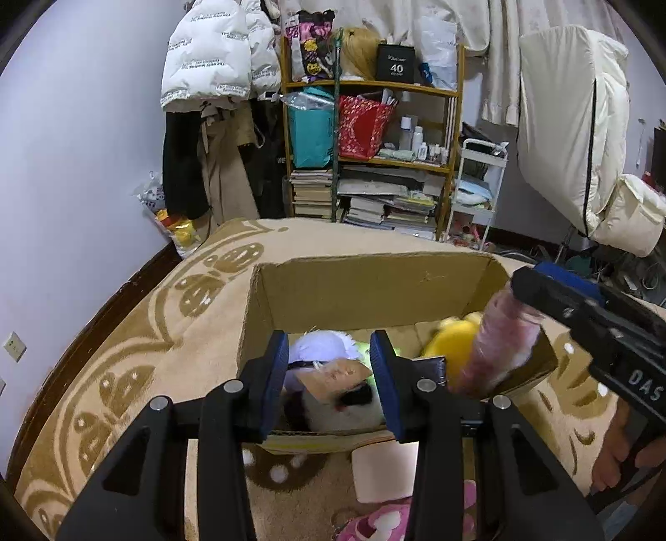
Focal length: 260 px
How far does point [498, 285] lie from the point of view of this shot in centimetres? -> Roughly 23.6 centimeters.
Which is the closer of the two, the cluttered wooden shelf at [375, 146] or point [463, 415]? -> Point [463, 415].
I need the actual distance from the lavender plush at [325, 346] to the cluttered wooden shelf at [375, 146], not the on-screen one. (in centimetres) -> Roughly 90.5 centimeters.
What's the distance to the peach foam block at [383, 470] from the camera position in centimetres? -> Roughly 14.5 centimeters.
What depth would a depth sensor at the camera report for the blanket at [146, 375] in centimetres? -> Roughly 24.0 centimeters.
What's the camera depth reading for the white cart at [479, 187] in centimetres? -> Roughly 90.8 centimeters.
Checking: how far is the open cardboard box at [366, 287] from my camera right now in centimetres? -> Roughly 24.3 centimeters.
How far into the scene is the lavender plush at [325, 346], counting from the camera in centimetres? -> Roughly 21.8 centimeters.
